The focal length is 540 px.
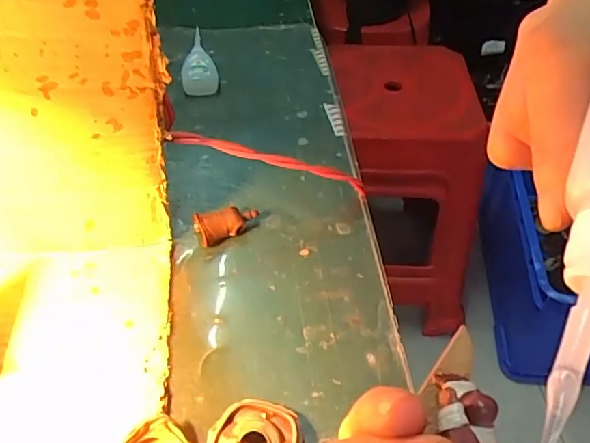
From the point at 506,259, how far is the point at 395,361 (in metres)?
0.85

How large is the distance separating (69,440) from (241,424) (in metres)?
0.10

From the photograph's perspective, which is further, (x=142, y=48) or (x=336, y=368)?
(x=336, y=368)

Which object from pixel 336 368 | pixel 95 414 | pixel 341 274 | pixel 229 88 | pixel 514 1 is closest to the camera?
pixel 95 414

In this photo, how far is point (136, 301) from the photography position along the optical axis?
1.204ft

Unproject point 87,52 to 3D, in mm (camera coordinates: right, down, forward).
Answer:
(-104, -85, 274)

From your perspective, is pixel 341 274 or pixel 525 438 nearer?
pixel 341 274

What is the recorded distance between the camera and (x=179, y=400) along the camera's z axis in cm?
32.8

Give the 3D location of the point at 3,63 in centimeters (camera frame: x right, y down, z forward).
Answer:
(-14.6, -7.9, 27.1)

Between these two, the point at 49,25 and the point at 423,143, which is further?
the point at 423,143

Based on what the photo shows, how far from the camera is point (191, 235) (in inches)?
16.36

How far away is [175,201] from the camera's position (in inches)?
17.29

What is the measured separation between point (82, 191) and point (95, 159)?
0.03m

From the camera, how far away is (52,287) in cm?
37.0

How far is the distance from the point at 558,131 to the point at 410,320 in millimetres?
1098

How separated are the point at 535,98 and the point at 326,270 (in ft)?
0.90

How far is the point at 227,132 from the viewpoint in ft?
1.67

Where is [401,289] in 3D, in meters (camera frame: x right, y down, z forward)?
(0.208, 0.132, 1.056)

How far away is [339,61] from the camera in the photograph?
991 mm

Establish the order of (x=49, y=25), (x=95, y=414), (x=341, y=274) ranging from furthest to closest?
1. (x=341, y=274)
2. (x=95, y=414)
3. (x=49, y=25)

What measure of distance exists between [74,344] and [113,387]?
41 millimetres

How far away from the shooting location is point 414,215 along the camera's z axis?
1392 millimetres

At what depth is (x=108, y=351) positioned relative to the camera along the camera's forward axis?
338 mm
